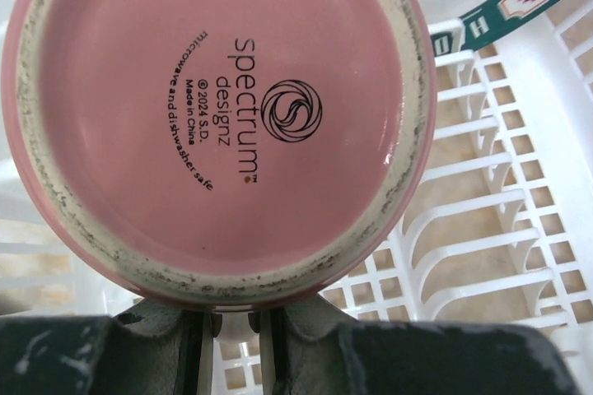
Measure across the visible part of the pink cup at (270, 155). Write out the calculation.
Physical span ≈ 7.3 cm
Opposite edges: (13, 155), (426, 155)
Span in pixels = 426 − 13 = 413 px
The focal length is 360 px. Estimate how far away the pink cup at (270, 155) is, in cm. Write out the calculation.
Depth = focal length × physical span ÷ span in pixels = 360 × 7.3 ÷ 413 = 6.4 cm
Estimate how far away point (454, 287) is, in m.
0.244
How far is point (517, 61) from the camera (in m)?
0.268
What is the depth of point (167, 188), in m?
0.062
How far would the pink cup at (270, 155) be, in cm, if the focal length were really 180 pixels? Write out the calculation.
Depth = focal length × physical span ÷ span in pixels = 180 × 7.3 ÷ 413 = 3.2 cm
